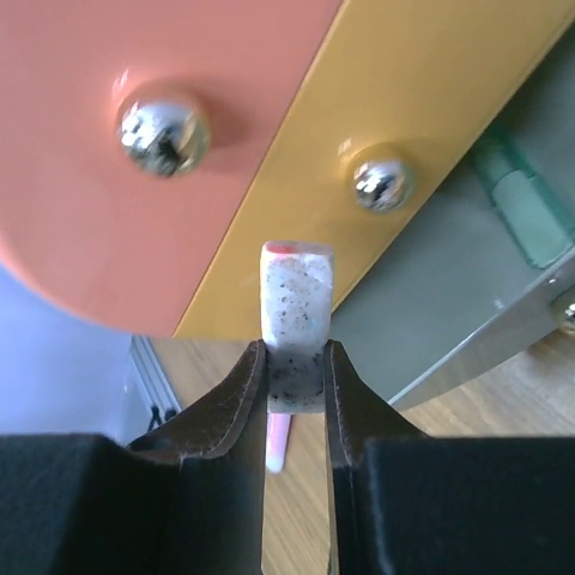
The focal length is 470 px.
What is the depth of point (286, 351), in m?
0.137
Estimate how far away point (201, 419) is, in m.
0.085
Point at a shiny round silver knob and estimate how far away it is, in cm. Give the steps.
Location: (380, 174)
Edges: (380, 147), (380, 211)
Apparent size = 211 − 147 = 64 px
Physical size ≈ 2.1 cm
Distance = focal length × physical size / apparent size = 470 × 2.1 / 64 = 15.4 cm
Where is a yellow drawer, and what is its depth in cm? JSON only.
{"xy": [412, 74], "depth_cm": 13.9}
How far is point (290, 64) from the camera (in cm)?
12.2
